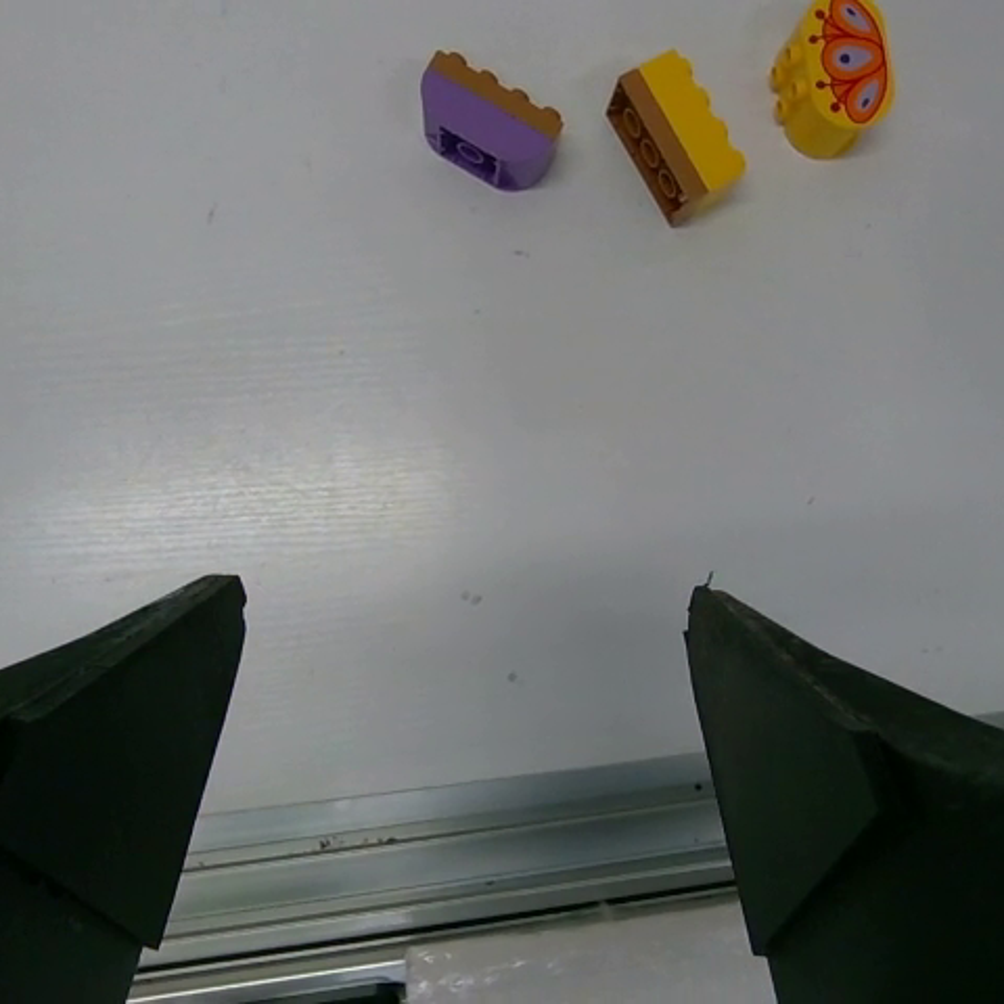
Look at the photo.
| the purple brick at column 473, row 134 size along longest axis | 0.060 metres |
